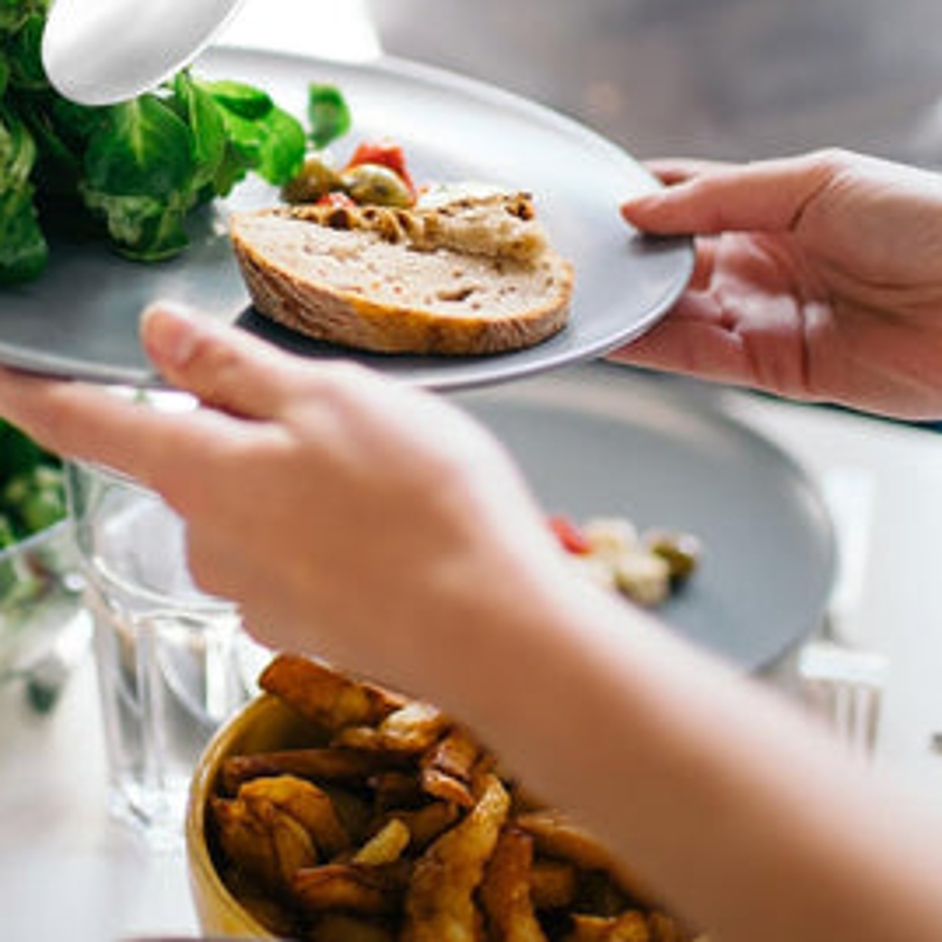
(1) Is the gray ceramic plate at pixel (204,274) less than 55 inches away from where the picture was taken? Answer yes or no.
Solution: Yes.
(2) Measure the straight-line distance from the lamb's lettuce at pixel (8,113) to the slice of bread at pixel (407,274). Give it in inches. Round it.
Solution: 5
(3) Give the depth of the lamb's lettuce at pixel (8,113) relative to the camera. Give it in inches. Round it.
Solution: 35
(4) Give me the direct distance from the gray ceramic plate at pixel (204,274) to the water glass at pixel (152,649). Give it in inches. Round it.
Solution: 5
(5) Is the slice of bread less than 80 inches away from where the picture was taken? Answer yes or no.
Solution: Yes.
